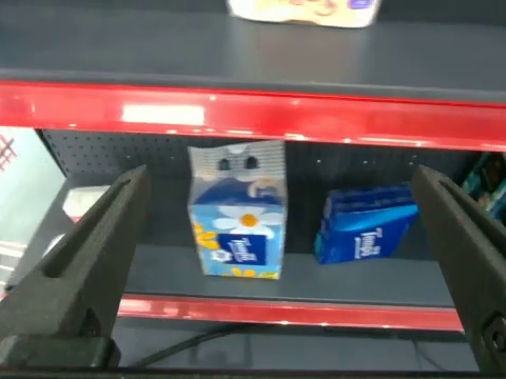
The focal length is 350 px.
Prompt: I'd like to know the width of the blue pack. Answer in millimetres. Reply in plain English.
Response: From the image, the width of the blue pack is estimated at 160 mm.

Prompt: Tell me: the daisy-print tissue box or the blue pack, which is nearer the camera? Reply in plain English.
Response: Checking the daisy-print tissue box against the blue pack, the one with less depth is the daisy-print tissue box.

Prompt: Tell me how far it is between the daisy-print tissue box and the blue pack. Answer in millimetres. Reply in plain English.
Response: The Euclidean distance from the daisy-print tissue box to the blue pack measures 226 mm.

